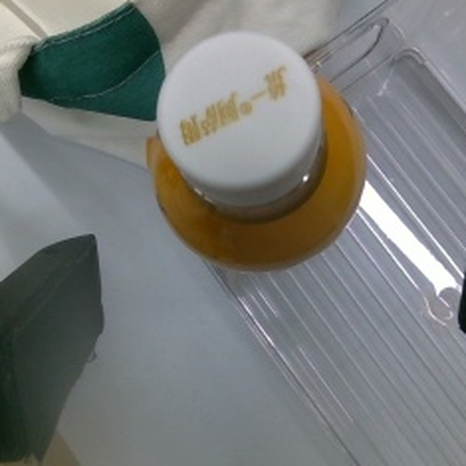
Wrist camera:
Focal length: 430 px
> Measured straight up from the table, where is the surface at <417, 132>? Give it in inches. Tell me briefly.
Relative to the table, the height of the surface at <417, 132> is 0 inches.
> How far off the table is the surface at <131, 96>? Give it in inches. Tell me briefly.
The surface at <131, 96> is 3 inches above the table.
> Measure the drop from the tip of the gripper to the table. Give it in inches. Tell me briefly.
The tool tip's height over the table is 5 inches.
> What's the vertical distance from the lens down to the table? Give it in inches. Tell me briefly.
The lens's height over the table is 10 inches.
